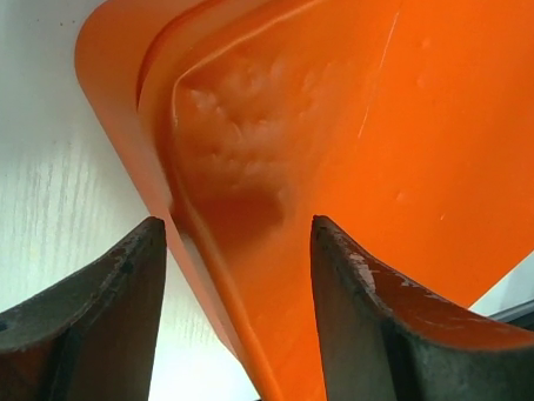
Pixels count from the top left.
Moving straight along its axis, the tool tip reaches the level of the orange box seen at [336, 73] after 2.7 cm.
